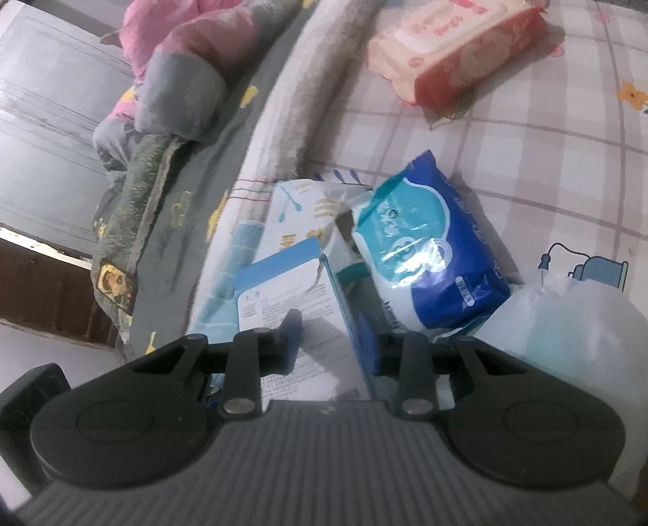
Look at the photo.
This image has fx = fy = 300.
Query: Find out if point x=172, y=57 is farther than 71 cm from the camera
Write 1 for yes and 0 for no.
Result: 0
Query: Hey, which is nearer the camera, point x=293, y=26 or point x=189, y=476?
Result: point x=189, y=476
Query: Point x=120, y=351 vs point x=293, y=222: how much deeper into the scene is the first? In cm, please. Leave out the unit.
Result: 194.5
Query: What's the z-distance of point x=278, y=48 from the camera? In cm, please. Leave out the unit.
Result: 42.5
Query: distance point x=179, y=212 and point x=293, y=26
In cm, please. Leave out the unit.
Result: 38.3
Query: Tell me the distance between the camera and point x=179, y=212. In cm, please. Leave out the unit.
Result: 46.7
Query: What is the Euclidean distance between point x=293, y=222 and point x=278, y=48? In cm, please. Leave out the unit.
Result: 36.2
